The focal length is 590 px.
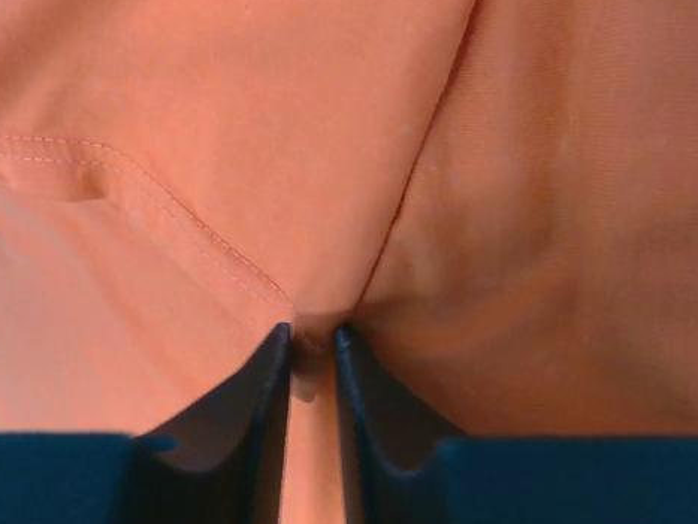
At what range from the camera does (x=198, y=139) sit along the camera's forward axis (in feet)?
0.545

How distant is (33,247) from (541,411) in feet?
0.721

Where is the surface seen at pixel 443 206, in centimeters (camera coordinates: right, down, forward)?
(2.0, -1.2, 12.4)

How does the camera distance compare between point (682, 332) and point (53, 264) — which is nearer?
point (682, 332)

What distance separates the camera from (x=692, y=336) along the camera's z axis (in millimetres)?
103

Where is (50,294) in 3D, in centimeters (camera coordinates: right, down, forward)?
(-13.3, 1.5, 25.3)

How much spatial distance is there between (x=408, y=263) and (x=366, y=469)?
0.061 meters

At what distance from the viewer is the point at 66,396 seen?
28.3 cm

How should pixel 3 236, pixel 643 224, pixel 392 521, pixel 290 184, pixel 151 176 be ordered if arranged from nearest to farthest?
pixel 392 521, pixel 643 224, pixel 290 184, pixel 151 176, pixel 3 236

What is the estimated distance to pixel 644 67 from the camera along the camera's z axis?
0.305ft

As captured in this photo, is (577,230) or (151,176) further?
(151,176)

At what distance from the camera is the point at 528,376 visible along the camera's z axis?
12.8cm

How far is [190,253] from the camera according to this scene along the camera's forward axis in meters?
0.179

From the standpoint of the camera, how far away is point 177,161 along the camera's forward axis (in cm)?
17.3

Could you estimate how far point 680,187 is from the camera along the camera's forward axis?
0.312ft

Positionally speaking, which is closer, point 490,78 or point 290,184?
point 490,78

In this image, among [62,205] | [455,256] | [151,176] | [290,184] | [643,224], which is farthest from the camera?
[62,205]

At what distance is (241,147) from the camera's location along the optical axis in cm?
15.6

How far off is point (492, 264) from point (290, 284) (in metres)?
0.057

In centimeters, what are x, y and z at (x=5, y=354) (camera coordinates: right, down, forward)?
(-19.3, 5.2, 31.8)

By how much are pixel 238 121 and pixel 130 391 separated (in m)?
0.138

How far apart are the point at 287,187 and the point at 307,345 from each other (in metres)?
0.043

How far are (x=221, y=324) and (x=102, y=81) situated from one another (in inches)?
3.30
